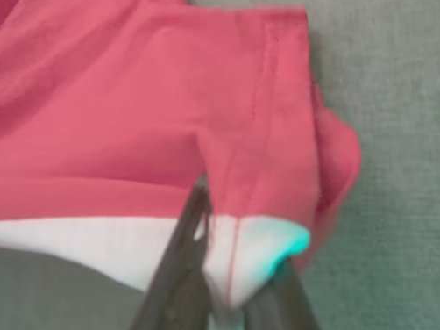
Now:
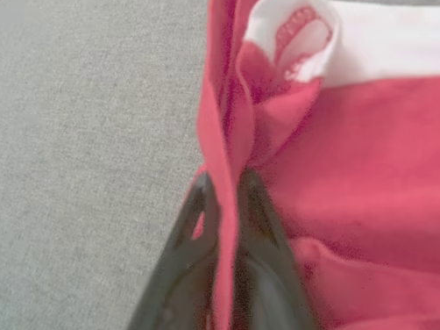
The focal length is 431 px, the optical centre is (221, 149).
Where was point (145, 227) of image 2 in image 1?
out of view
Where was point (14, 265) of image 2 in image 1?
out of view
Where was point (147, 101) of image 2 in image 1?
out of view
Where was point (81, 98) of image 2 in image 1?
out of view
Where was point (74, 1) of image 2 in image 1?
out of view
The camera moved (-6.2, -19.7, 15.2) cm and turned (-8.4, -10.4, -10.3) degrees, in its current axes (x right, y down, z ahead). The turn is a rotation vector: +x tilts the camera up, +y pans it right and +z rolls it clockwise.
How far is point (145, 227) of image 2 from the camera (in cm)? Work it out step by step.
In image 1: out of view, so can't triangulate
Estimated depth: about 19.5 cm
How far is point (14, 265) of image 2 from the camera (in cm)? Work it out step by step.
In image 1: out of view, so can't triangulate
Estimated depth: about 25.4 cm
